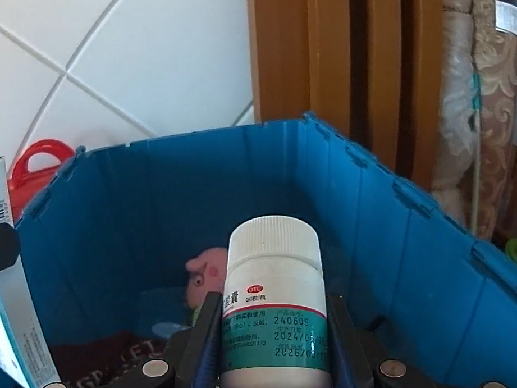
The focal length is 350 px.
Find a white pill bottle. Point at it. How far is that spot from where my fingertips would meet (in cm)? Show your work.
Where the fingertips would meet: at (277, 307), depth ≈ 12.9 cm
White pill bottle: at (273, 361), depth ≈ 8.4 cm
Forward = object depth − fingertip depth = 8.4 − 12.9 = -4.5 cm
Right of the fingertips ≈ -0.1 cm
Down from the fingertips ≈ 0.2 cm
Distance = √(forward² + right² + down²) = √((-4.5)² + (-0.1)² + 0.2²) = 4.5 cm
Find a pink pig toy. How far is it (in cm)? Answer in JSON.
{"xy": [207, 270], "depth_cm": 57.4}
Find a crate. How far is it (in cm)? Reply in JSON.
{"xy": [111, 234], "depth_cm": 52.9}
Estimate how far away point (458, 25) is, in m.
0.754
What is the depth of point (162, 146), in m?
0.536
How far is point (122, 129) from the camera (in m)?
0.739
